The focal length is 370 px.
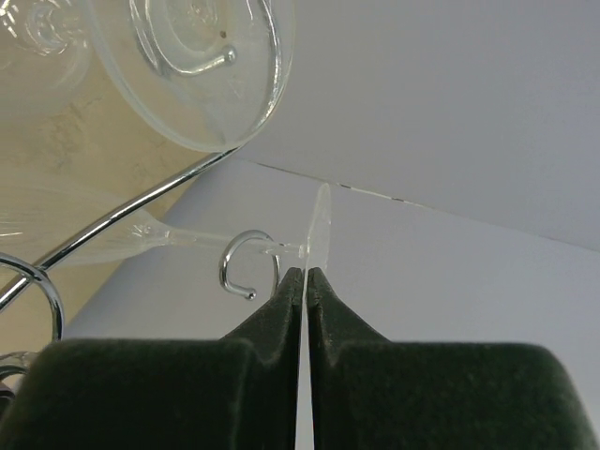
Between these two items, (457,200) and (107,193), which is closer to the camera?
(107,193)

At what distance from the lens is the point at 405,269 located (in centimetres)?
50.3

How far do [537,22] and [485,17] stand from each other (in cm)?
4.4

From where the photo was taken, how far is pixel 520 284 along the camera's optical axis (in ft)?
1.531

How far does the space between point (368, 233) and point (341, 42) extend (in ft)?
0.854

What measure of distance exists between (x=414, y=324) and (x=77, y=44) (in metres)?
0.495

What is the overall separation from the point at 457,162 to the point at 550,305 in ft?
0.688

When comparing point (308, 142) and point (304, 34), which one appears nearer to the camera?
point (304, 34)

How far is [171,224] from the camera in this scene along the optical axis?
1.975 feet

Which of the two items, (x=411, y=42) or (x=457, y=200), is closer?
(x=411, y=42)

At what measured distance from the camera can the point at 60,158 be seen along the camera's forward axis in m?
0.402

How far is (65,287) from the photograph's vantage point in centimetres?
45.2

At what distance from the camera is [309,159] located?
59.9 cm

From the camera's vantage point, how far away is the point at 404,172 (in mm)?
533

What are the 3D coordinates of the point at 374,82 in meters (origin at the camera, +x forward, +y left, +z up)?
(0.439, -0.082, 0.176)

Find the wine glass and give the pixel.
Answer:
[321, 220]

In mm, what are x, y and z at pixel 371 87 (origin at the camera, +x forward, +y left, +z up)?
(445, -80, 173)

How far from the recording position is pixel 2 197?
0.368m
